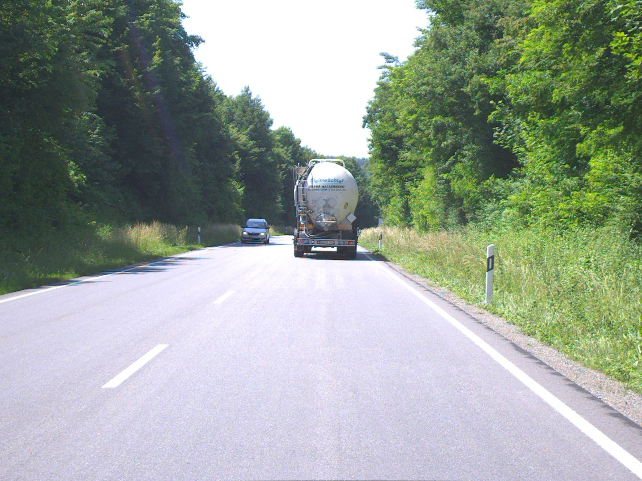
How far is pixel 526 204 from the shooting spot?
44920mm

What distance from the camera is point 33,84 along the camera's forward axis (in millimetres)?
49633

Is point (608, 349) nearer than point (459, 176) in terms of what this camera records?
Yes

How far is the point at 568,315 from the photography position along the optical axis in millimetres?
20548

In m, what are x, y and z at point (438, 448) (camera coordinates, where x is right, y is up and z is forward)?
(0.77, -1.36, 9.03)

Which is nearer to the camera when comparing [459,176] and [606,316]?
[606,316]

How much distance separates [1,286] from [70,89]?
23539 millimetres

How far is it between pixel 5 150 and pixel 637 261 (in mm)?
20277

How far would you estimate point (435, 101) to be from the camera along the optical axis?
6754 centimetres

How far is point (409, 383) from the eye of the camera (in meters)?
12.6

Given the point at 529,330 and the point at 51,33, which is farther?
the point at 51,33

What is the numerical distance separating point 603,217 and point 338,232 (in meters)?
17.9

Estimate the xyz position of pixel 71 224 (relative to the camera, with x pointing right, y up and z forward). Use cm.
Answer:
(-1023, 66, 5652)

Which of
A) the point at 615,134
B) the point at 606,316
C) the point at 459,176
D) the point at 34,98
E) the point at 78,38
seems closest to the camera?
the point at 606,316

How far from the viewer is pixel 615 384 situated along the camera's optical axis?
1313 cm

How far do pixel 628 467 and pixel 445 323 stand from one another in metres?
11.3

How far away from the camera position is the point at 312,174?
5256cm

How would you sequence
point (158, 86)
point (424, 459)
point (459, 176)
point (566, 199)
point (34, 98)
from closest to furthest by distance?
point (424, 459), point (566, 199), point (34, 98), point (459, 176), point (158, 86)

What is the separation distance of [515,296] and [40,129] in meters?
26.9

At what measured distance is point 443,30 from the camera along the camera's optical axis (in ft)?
191

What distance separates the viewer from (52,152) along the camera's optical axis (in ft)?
163

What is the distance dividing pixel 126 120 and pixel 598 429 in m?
70.3

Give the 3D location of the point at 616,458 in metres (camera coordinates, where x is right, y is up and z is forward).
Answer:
(1.87, -1.37, 8.68)
